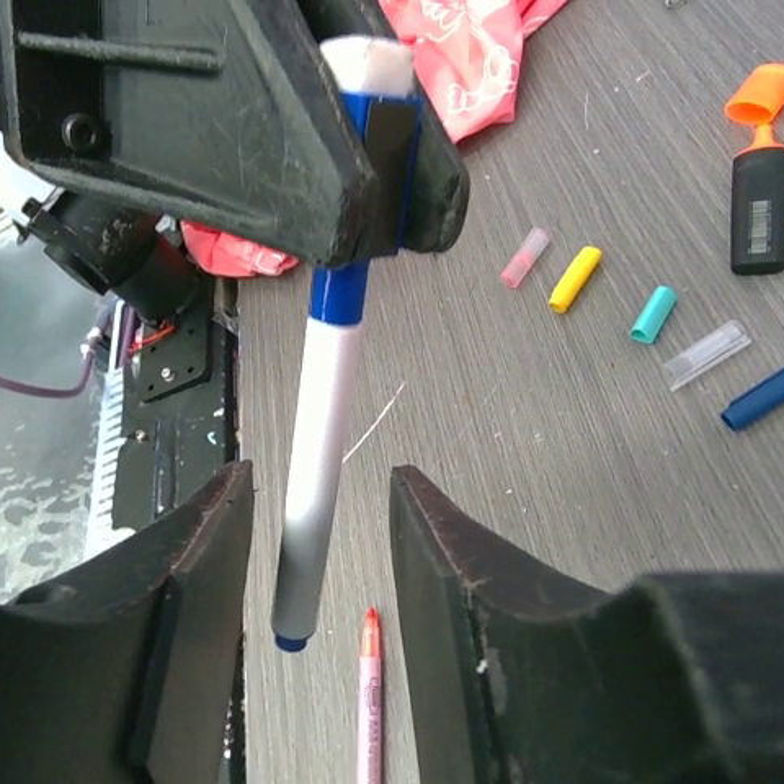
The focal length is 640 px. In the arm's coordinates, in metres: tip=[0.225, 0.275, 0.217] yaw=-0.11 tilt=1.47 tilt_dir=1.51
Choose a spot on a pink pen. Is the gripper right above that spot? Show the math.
Pink pen: pixel (368, 722)
Spot straight below the gripper: (514, 651)
Offset right in the picture ~ -0.074 m
Offset up in the picture ~ -0.027 m
Picture right, in the arm's axes = (cos(yaw), sin(yaw)) = (cos(-0.11), sin(-0.11)) = (0.994, -0.110)
Picture up, in the arm's axes = (-sin(yaw), cos(yaw)) = (0.110, 0.994)
Move = offset right * picture right + offset up * picture up = -0.074 * (0.994, -0.110) + (-0.027) * (0.110, 0.994) = (-0.077, -0.019) m
New position = tip + move = (0.225, 0.275) + (-0.077, -0.019) = (0.148, 0.256) m
Length of the move = sqrt((-0.077)**2 + (-0.019)**2) = 0.079 m
Lined up (within 0.02 m)? 0.079 >= 0.02, so no
